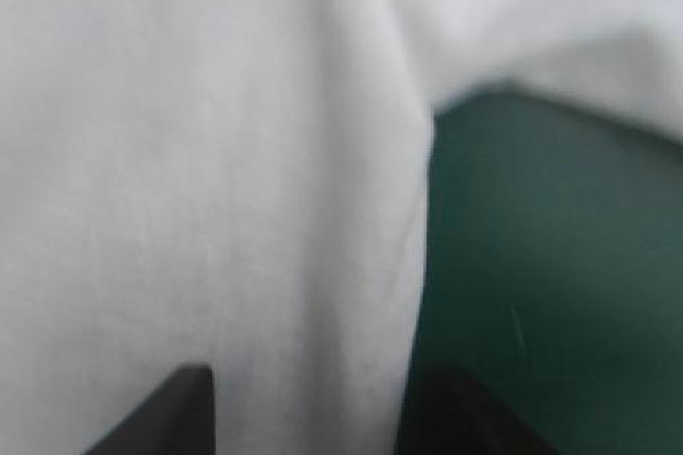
Is the T-shirt seen at x=159, y=152 farther left than the robot hand?
Options: No | Yes
Yes
Can you tell if the sleeve seen at x=629, y=34 is to the left of your hand?
Options: No | Yes
No
Moving forward 3 centimetres, would the gripper's fingertips go farther than the sleeve seen at x=629, y=34?
Options: No | Yes
Yes
Relative to the photo, should the T-shirt seen at x=159, y=152 be pushed down or up so it arrives at the sleeve seen at x=629, y=34?
Options: up | down
up
